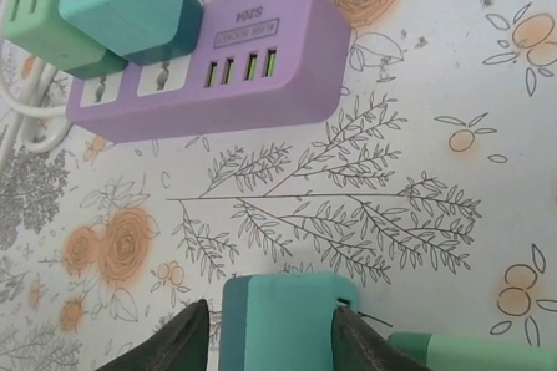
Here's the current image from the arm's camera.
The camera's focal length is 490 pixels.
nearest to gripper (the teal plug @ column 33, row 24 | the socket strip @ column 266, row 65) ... the socket strip
